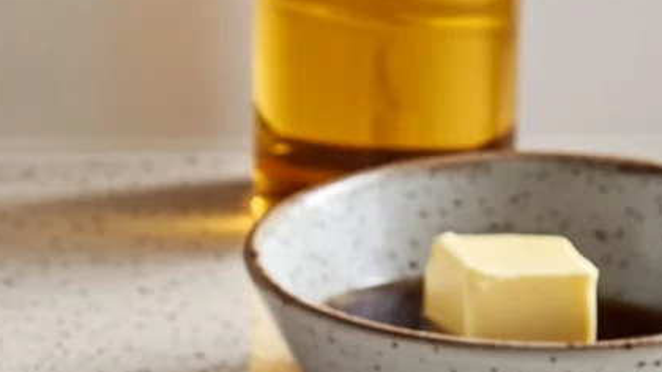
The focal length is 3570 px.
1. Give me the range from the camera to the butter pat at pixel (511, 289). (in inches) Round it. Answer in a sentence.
The depth of the butter pat at pixel (511, 289) is 44in.
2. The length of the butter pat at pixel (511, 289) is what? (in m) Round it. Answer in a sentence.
The length of the butter pat at pixel (511, 289) is about 0.06m.
